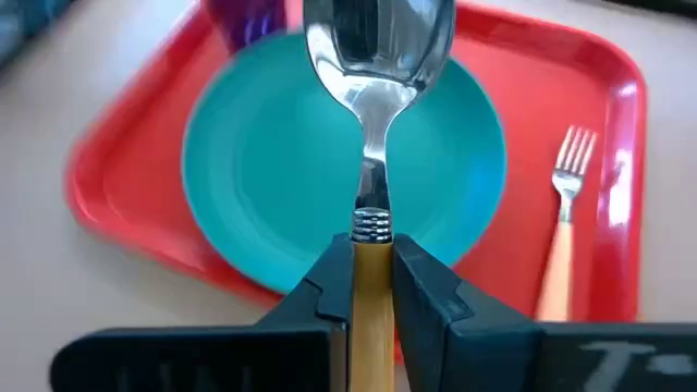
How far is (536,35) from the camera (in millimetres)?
360

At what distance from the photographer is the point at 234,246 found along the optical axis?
24.4 cm

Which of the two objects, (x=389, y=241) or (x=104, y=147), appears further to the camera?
(x=104, y=147)

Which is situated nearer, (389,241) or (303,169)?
(389,241)

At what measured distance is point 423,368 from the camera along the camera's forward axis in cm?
7.6

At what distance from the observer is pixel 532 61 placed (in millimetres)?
358

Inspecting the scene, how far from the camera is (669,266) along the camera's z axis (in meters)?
0.270

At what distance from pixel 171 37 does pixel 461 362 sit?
1.246 feet

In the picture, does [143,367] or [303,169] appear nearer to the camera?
[143,367]

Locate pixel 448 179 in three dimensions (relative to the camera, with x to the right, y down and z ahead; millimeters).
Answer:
(80, -14, 282)

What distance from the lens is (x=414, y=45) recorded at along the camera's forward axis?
0.348ft

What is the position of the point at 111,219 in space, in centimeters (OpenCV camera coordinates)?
(-18.9, 1.8, 28.3)

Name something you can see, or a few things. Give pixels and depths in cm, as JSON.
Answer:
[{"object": "round teal plate", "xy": [273, 163], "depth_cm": 29.1}, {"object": "spoon", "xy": [376, 65], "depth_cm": 10.9}]

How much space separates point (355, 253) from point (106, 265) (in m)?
0.267

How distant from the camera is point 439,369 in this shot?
0.068m

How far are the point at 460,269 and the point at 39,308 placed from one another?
0.319 m

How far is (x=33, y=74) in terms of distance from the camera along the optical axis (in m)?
0.363

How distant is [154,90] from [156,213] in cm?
12.4
